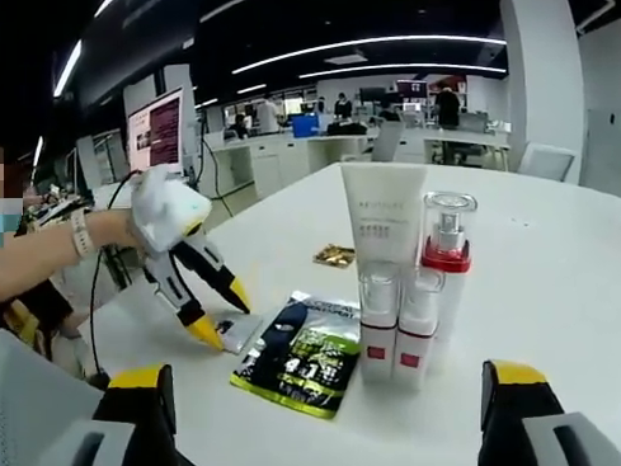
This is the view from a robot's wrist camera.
Looking at this photo, what's the depth of the spot at <381, 192>? -> About 17.9 cm
Estimate depth: the flat green-and-black pouch at <300, 356>. -> About 25.7 cm
What's the distance to the spot at <325, 55> from the camera position? -> About 450.4 cm
is the sachet at <235, 330> nearer to camera compared to the upright white tube at <381, 217> -> No
Say which is more distant from the camera: the spot at <305, 281> or the red-collared pump bottle at <446, 248>. -> The spot at <305, 281>
Is the spot at <443, 126> more remote from the camera than the spot at <386, 212>? -> Yes
Estimate depth: the spot at <174, 231>. -> About 23.1 cm
From where this photo was taken, how far away is the spot at <487, 135>? -> About 260.8 cm
